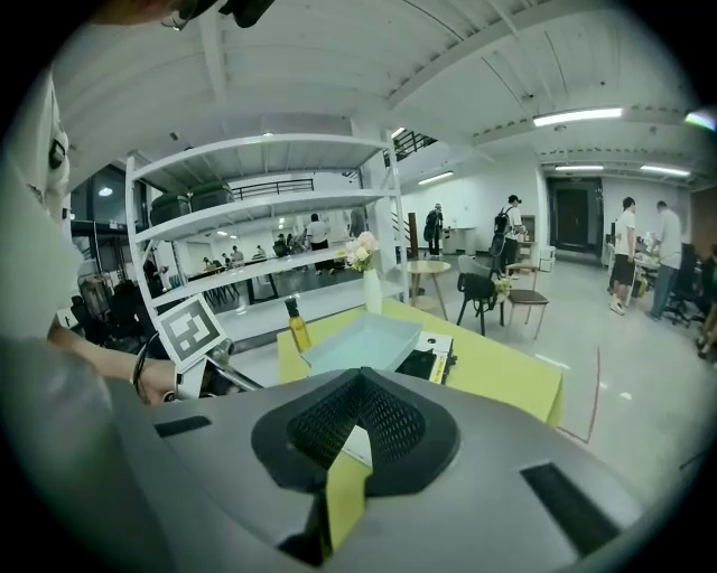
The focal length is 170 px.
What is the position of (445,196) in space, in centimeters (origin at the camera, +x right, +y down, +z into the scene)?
(250.4, -263.9, 428.4)

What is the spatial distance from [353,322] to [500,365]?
1.390 ft

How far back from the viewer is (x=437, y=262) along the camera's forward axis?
6.112 ft

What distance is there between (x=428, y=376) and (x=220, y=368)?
339 millimetres

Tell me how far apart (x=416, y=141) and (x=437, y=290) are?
4.328 meters

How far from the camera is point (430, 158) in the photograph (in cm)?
360.0

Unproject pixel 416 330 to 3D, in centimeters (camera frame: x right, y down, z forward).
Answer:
(11.7, 9.0, 33.2)

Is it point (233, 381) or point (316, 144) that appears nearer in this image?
point (233, 381)

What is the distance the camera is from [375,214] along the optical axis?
1.716 m

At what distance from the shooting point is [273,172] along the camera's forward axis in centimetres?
131.4

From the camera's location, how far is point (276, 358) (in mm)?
1458

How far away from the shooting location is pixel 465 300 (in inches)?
58.34

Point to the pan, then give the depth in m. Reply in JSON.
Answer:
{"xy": [359, 338], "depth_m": 0.398}

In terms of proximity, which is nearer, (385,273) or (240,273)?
(240,273)

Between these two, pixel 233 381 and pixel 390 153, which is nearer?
pixel 233 381

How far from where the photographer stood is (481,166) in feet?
10.444

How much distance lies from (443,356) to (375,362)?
0.509ft

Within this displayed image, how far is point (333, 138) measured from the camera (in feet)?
3.175
